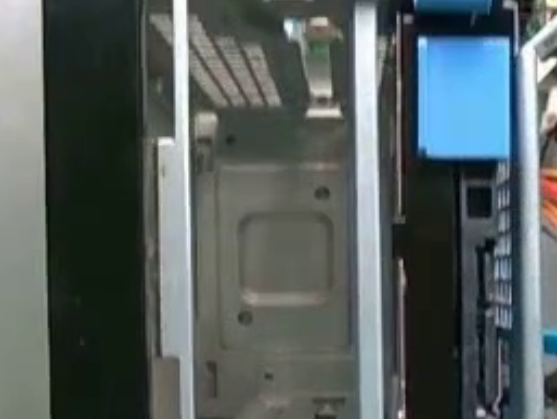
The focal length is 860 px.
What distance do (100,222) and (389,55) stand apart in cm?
7.2

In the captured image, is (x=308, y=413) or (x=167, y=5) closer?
(x=167, y=5)

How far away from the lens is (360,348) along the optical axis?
0.620 feet

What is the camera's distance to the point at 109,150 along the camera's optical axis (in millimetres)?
176

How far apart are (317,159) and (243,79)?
6.4 cm

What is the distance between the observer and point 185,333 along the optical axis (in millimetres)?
179

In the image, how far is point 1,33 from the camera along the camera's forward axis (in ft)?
1.194

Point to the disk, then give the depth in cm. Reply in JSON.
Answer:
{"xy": [458, 278], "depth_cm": 18.9}

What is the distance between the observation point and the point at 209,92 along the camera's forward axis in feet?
1.009

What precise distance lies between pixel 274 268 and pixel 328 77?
0.084 m

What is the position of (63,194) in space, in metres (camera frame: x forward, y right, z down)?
(0.176, -0.041, -0.003)

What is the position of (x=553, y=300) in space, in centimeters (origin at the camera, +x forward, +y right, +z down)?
(33.1, 11.0, 3.6)

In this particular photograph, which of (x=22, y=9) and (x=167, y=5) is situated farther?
(x=22, y=9)

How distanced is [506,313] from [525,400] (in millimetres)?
21

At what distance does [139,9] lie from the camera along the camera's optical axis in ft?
0.587

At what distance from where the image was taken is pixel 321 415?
287 mm

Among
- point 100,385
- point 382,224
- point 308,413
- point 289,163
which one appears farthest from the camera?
point 289,163

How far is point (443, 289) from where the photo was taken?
189 mm
